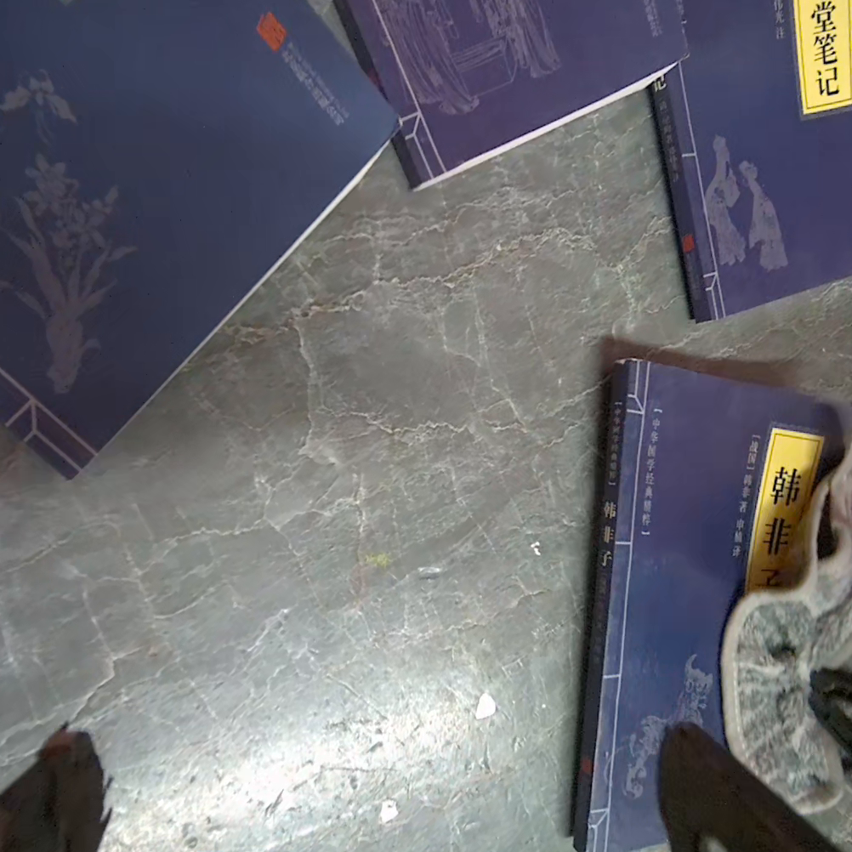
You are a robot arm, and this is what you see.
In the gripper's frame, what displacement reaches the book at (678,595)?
In gripper coordinates, the offset from the fingertips to the book at (678,595) is 0.127 metres to the right, 0.081 metres down and 0.126 metres forward.
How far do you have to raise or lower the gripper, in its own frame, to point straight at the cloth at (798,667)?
In the gripper's frame, the vertical correction needed to align with the cloth at (798,667) is 0.118 metres down.
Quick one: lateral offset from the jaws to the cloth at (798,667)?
For the cloth at (798,667): 0.189 metres to the right.
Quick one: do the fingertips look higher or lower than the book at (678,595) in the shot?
The fingertips are lower in the shot.
